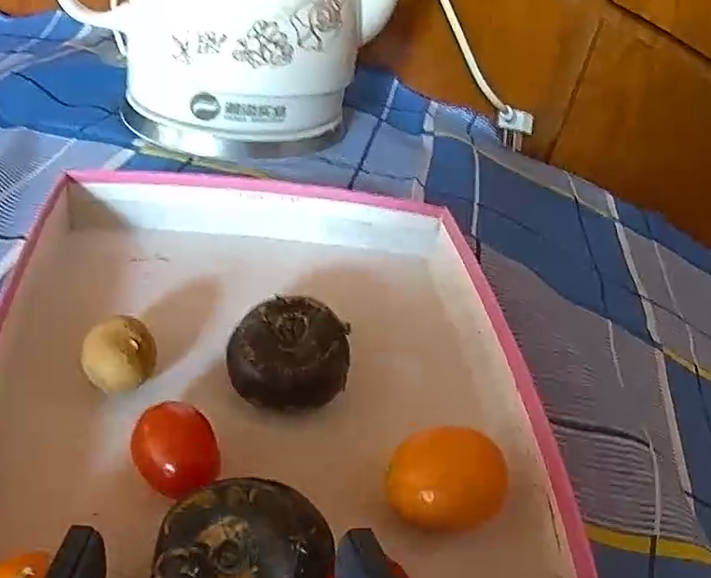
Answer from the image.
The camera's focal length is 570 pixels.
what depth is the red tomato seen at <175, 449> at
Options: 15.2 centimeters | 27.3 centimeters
15.2 centimeters
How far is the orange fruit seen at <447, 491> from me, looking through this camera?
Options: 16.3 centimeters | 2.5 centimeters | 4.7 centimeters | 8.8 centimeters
16.3 centimeters
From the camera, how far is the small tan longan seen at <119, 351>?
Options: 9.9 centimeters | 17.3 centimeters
17.3 centimeters
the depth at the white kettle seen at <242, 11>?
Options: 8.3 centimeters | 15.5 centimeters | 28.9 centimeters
28.9 centimeters
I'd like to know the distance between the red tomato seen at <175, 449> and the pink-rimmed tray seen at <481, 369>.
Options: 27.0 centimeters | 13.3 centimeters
13.3 centimeters
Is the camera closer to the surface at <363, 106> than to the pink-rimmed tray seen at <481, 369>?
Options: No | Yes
No
